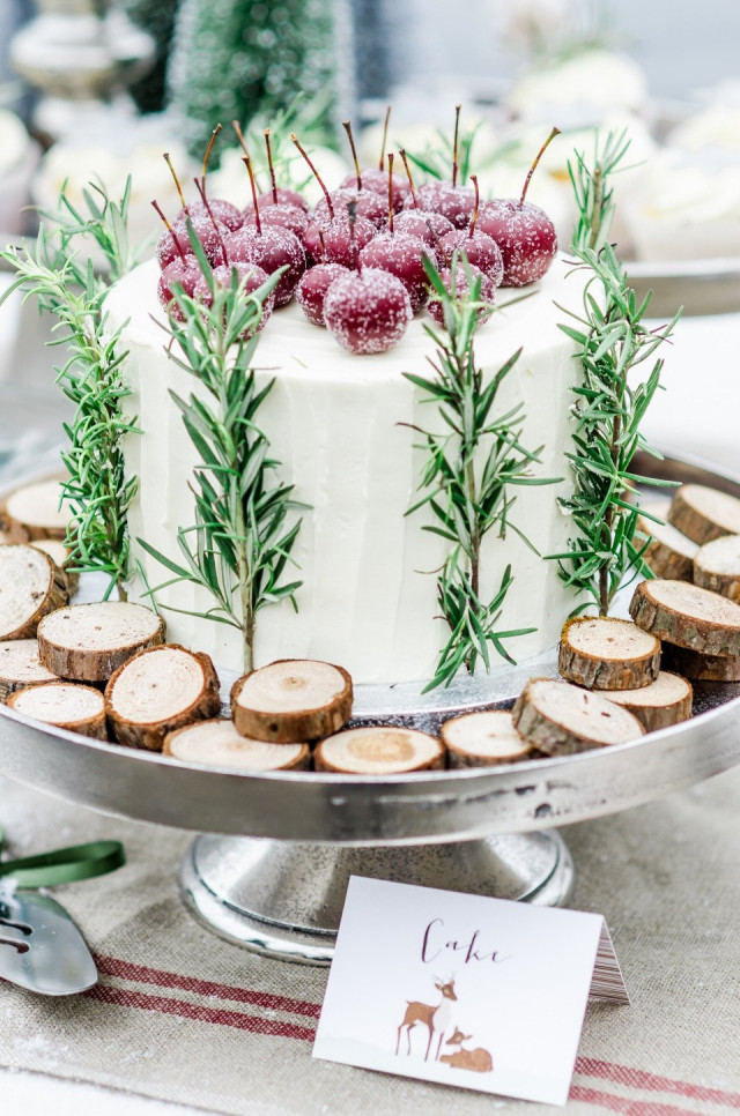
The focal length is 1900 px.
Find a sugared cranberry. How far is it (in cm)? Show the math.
Location: (367, 311)
Edge pixels: (324, 314), (411, 306)
Span in pixels = sqrt((411 - 324)**2 + (314 - 306)**2) = 87 px
Physical span ~ 2.8 cm
Distance from the camera = focal length * physical span / span in pixels = 1900 * 2.8 / 87 = 61.1 cm
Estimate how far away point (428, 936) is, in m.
0.651
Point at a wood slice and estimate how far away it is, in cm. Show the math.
Location: (232, 749)
Edge pixels: (164, 739), (310, 760)
Span in pixels = sqrt((310 - 164)**2 + (760 - 739)**2) = 148 px
Physical span ~ 4.7 cm
Distance from the camera = focal length * physical span / span in pixels = 1900 * 4.7 / 148 = 60.3 cm
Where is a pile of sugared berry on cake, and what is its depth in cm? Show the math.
Location: (359, 247)
Edge pixels: (157, 247), (556, 244)
Span in pixels = sqrt((556 - 157)**2 + (247 - 244)**2) = 399 px
Physical span ~ 13.4 cm
Distance from the camera = focal length * physical span / span in pixels = 1900 * 13.4 / 399 = 63.8 cm
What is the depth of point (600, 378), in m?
0.639
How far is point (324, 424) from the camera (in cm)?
60.9
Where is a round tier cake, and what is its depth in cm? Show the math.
Location: (356, 483)
Edge pixels: (127, 466), (564, 493)
Span in pixels = sqrt((564 - 127)**2 + (493 - 466)**2) = 438 px
Physical span ~ 14.6 cm
Distance from the camera = focal length * physical span / span in pixels = 1900 * 14.6 / 438 = 63.3 cm
